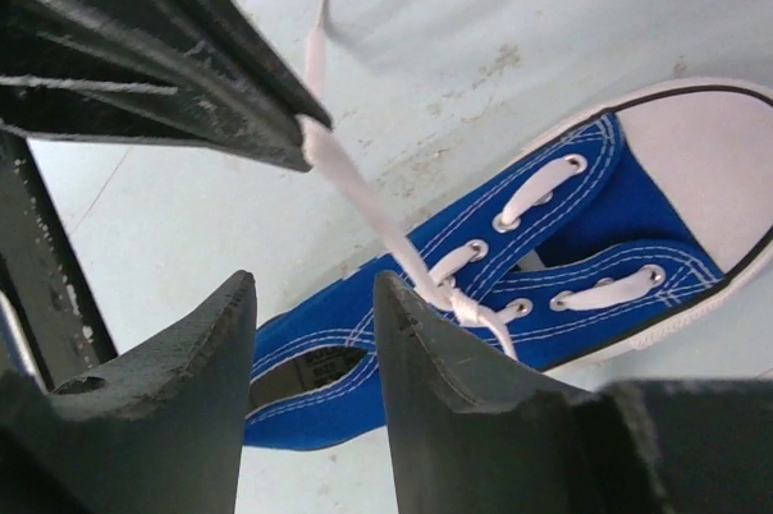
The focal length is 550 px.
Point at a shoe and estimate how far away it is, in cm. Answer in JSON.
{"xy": [643, 207], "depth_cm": 19.8}
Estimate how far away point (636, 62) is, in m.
0.239
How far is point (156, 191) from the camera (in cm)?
32.3
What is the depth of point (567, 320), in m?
0.206
